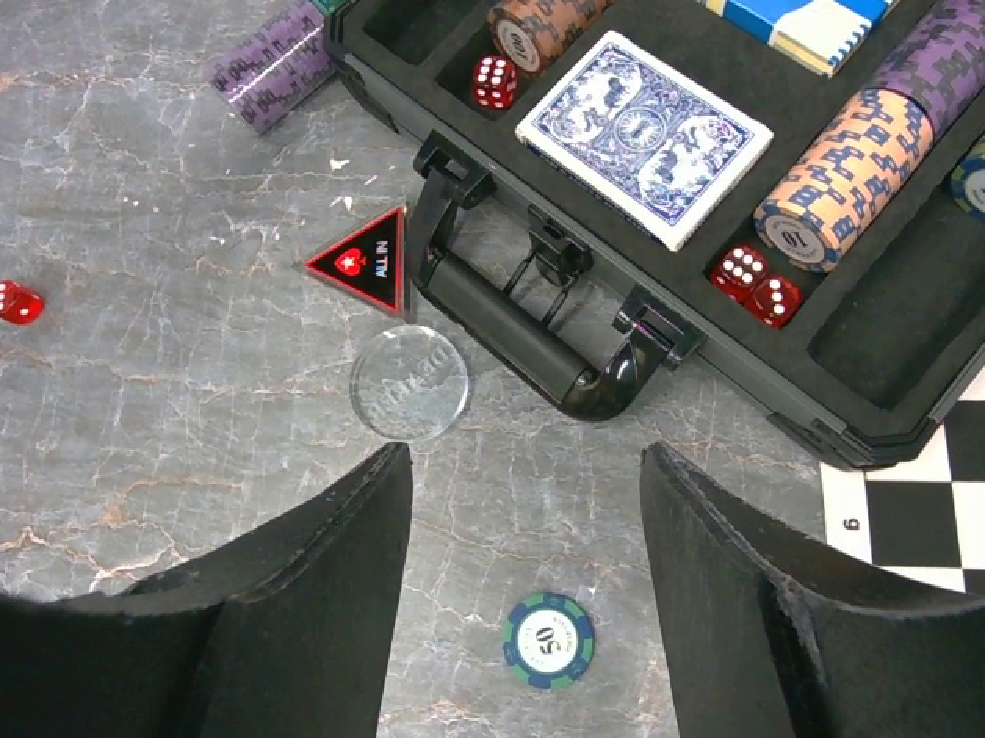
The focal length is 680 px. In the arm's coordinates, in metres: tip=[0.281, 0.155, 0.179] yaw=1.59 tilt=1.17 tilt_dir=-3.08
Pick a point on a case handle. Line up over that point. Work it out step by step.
Case handle: at (530, 337)
Where the gripper would land: (565, 516)
Offset right in the image ≈ -0.014 m
Offset up in the image ≈ 0.078 m
Image right, in the arm's axes = (cos(yaw), sin(yaw)) = (cos(1.59), sin(1.59)) = (-0.019, 1.000)
Image up, in the arm's axes = (-sin(yaw), cos(yaw)) = (-1.000, -0.019)
Move = offset right × image right + offset up × image up = -0.014 × (-0.019, 1.000) + 0.078 × (-1.000, -0.019) = (-0.078, -0.015) m
New position = tip + move = (0.281, 0.155) + (-0.078, -0.015) = (0.203, 0.140) m
Length of the move = √((-0.078)² + (-0.015)²) = 0.079 m
Lined up before the move (within 0.02 m)? 0.079 ≥ 0.02, so no
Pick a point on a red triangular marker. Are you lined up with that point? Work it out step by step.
Red triangular marker: at (365, 262)
Where the gripper would land: (565, 516)
Offset right in the image ≈ -0.101 m
Offset up in the image ≈ 0.128 m
Image right, in the arm's axes = (cos(yaw), sin(yaw)) = (cos(1.59), sin(1.59)) = (-0.019, 1.000)
Image up, in the arm's axes = (-sin(yaw), cos(yaw)) = (-1.000, -0.019)
Move = offset right × image right + offset up × image up = -0.101 × (-0.019, 1.000) + 0.128 × (-1.000, -0.019) = (-0.126, -0.103) m
New position = tip + move = (0.281, 0.155) + (-0.126, -0.103) = (0.155, 0.052) m
Length of the move = √((-0.126)² + (-0.103)²) = 0.163 m
Lined up (within 0.02 m)? 0.163 ≥ 0.02, so no
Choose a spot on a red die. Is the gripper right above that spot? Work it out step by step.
Red die: at (13, 301)
Where the gripper would land: (565, 516)
Offset right in the image ≈ -0.288 m
Offset up in the image ≈ 0.111 m
Image right, in the arm's axes = (cos(yaw), sin(yaw)) = (cos(1.59), sin(1.59)) = (-0.019, 1.000)
Image up, in the arm's axes = (-sin(yaw), cos(yaw)) = (-1.000, -0.019)
Move = offset right × image right + offset up × image up = -0.288 × (-0.019, 1.000) + 0.111 × (-1.000, -0.019) = (-0.106, -0.290) m
New position = tip + move = (0.281, 0.155) + (-0.106, -0.290) = (0.175, -0.135) m
Length of the move = √((-0.106)² + (-0.290)²) = 0.309 m
Lined up (within 0.02 m)? 0.309 ≥ 0.02, so no
